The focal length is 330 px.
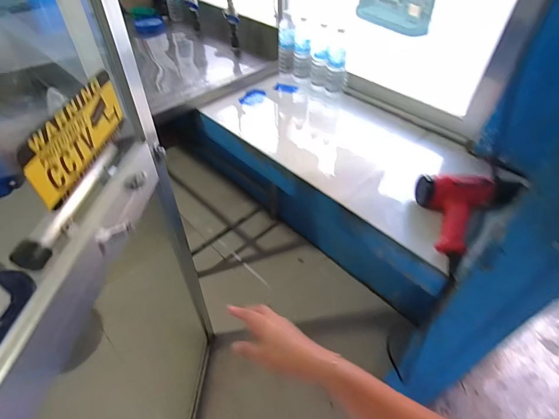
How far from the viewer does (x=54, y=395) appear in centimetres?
123.5

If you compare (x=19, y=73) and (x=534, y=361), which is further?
(x=19, y=73)

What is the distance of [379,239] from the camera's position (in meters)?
0.742

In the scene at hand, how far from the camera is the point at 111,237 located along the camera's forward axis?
528 mm

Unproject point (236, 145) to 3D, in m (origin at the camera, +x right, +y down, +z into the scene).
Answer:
(-0.128, -0.188, 0.979)

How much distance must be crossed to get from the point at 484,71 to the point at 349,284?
1118 millimetres

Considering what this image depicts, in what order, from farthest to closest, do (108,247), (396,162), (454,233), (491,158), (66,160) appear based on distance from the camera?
(396,162) > (491,158) > (454,233) > (108,247) > (66,160)

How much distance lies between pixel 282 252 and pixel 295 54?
0.972m

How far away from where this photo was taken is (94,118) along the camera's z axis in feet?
1.623

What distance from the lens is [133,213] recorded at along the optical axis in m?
0.603

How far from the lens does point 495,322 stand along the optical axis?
1.895 feet

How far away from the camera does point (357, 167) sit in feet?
4.001

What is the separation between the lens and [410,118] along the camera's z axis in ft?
3.261

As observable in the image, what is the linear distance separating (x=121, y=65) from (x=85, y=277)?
343mm

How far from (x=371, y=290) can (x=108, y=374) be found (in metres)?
1.201

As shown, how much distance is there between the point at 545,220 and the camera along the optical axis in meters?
0.417

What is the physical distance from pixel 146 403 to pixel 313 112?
136.0 centimetres

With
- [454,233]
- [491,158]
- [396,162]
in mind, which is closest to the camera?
[454,233]

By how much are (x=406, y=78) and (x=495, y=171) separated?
35.3 cm

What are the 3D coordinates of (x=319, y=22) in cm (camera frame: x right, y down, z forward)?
(12.1, -56.4, 99.5)

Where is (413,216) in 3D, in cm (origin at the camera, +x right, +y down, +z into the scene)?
(29.6, 1.5, 73.0)

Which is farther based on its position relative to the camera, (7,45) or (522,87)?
(7,45)
